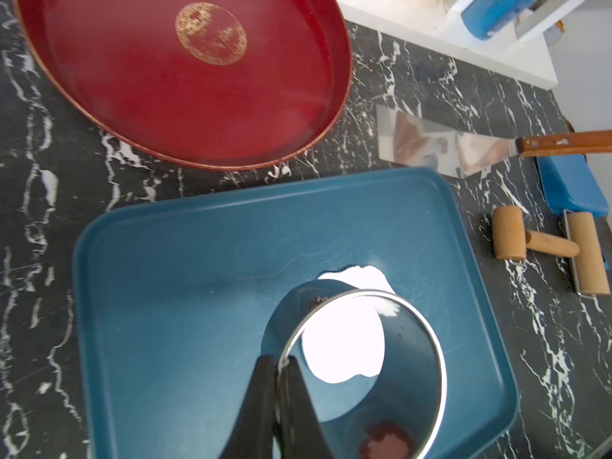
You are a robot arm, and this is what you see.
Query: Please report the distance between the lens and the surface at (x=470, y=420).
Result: About 281 mm.
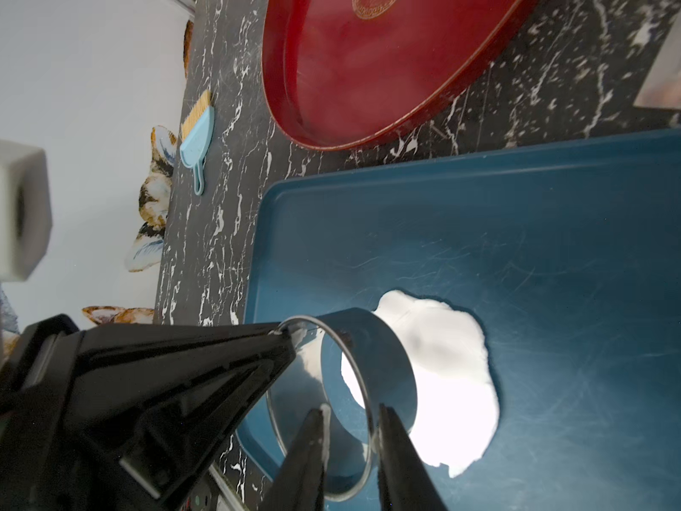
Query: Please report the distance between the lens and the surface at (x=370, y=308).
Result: About 224 mm.
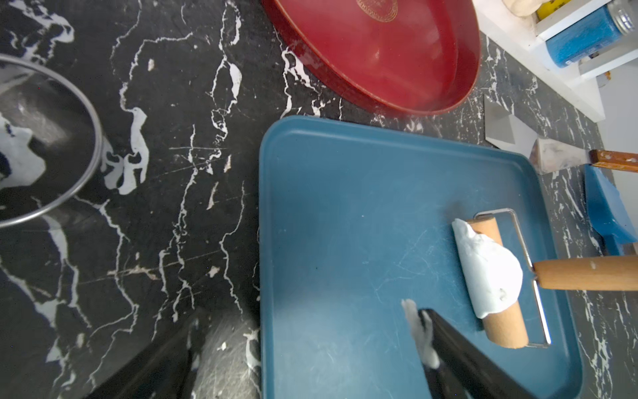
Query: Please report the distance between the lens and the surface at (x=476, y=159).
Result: About 271 mm.
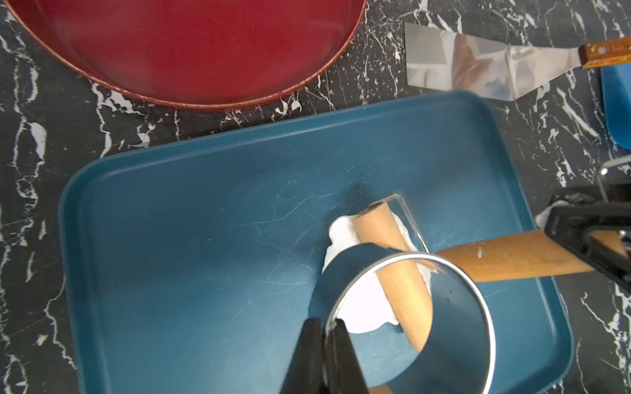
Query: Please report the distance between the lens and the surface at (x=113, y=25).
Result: About 215 mm.
